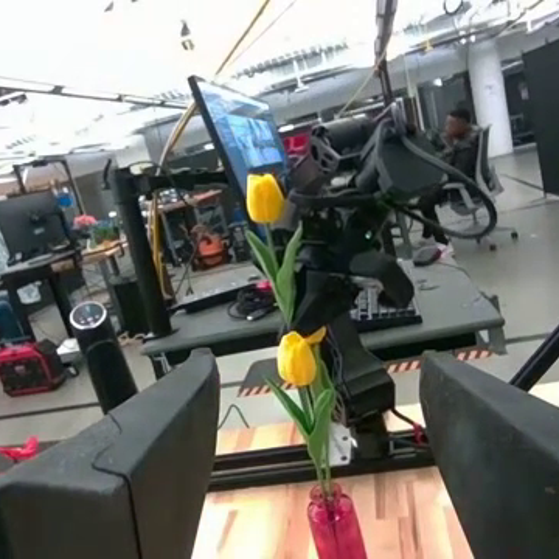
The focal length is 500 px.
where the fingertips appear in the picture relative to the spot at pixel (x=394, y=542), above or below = above
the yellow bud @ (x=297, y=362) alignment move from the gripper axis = right by 0.7 cm, then down by 15.7 cm
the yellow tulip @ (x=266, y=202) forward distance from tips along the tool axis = 35.5 cm
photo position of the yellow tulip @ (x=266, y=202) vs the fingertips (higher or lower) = higher
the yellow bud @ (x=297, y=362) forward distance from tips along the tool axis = 29.0 cm
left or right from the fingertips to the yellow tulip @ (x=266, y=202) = left
